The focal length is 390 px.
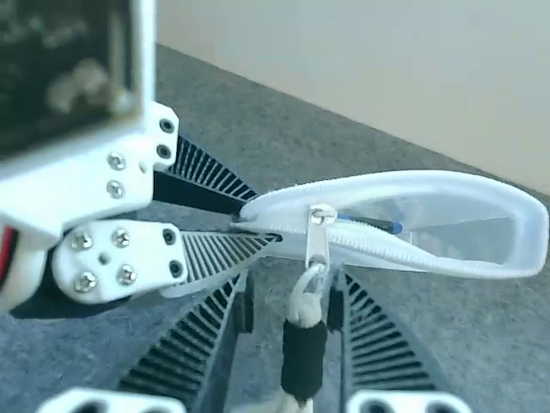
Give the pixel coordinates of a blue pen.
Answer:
(369, 224)

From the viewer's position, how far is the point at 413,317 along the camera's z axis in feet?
1.029

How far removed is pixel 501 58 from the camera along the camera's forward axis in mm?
428

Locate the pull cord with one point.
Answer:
(303, 343)

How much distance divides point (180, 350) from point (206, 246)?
80 mm

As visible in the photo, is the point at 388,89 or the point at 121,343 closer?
the point at 121,343

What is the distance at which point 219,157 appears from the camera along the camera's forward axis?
0.421m

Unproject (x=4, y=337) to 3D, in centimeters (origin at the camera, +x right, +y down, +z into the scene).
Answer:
(-18.2, 8.5, 25.0)

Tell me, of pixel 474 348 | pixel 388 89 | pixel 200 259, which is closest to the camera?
pixel 200 259

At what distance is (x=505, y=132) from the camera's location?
47.5cm

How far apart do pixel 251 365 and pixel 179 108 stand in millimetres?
326

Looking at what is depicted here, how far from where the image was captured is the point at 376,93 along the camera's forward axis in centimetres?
50.4

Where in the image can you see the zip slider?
(320, 215)

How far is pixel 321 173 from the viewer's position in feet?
1.413

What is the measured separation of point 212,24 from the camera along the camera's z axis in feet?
1.753

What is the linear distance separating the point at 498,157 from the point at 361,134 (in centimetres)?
17.6

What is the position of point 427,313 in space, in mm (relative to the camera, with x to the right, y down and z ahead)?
(117, 87, 319)

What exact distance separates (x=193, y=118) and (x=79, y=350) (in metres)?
0.292

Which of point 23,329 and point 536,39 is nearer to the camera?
point 23,329

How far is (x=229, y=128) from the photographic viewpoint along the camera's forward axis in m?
0.462
